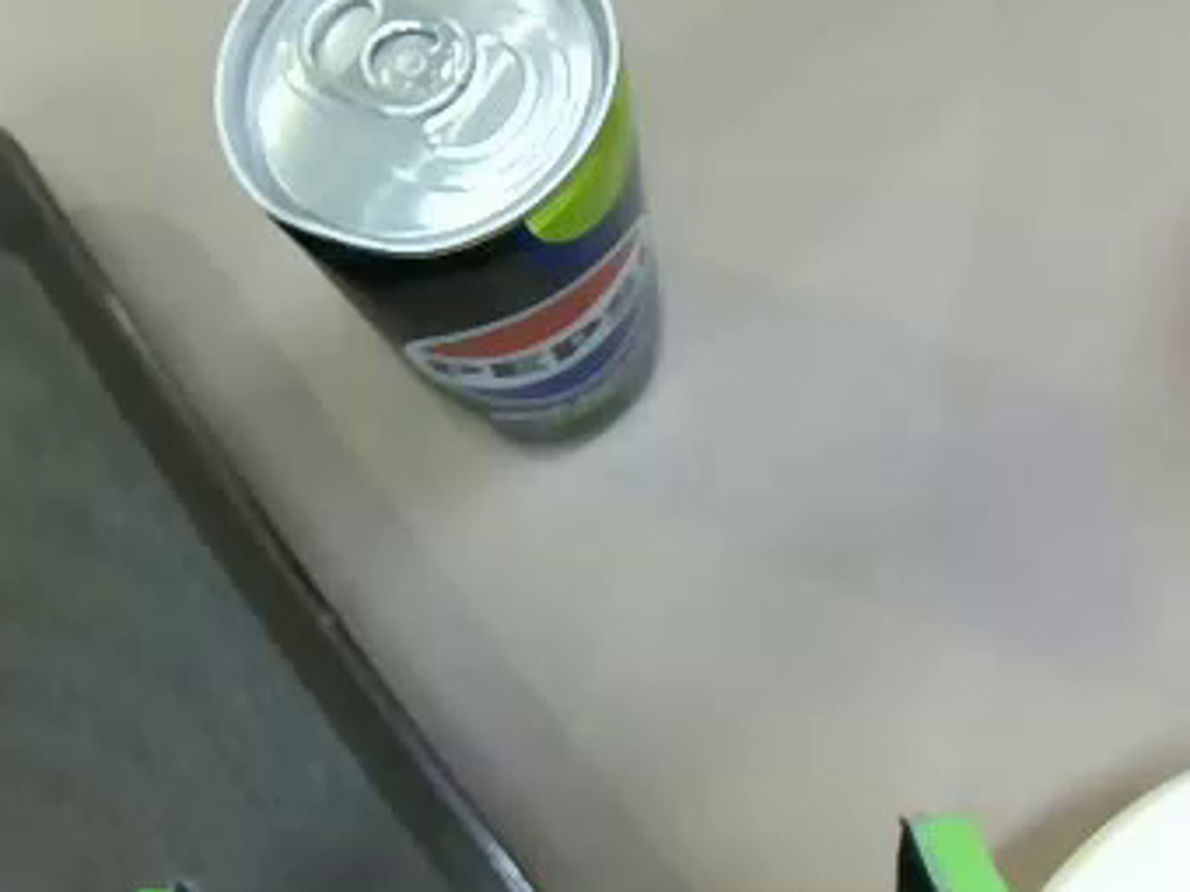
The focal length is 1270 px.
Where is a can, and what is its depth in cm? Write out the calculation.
Pixel: (425, 89)
Edges: (265, 205), (633, 135)
Span in the image = sqrt((633 - 265)^2 + (205 - 135)^2) = 375 px
Real span ≈ 4.5 cm
Depth = focal length * real span / span in the image = 1270 * 4.5 / 375 = 15.2 cm
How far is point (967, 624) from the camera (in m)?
0.23
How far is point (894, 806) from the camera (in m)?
0.22
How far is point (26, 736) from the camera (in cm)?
25.4
